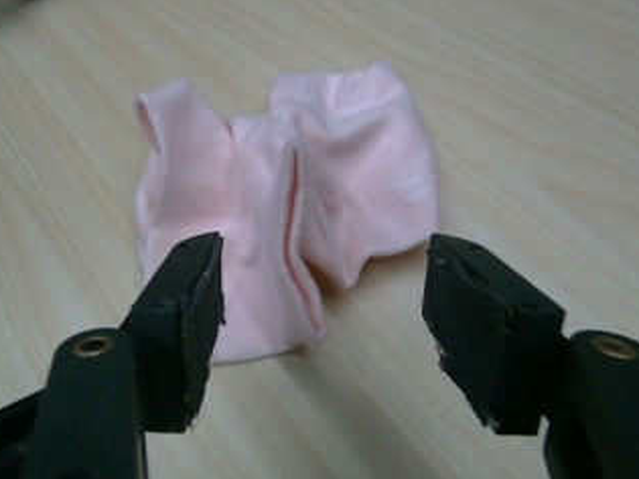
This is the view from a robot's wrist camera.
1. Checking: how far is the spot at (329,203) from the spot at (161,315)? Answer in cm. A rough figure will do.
about 11 centimeters
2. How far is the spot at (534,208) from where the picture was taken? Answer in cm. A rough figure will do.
about 18 centimeters
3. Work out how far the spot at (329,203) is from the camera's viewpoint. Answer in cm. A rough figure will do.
about 17 centimeters
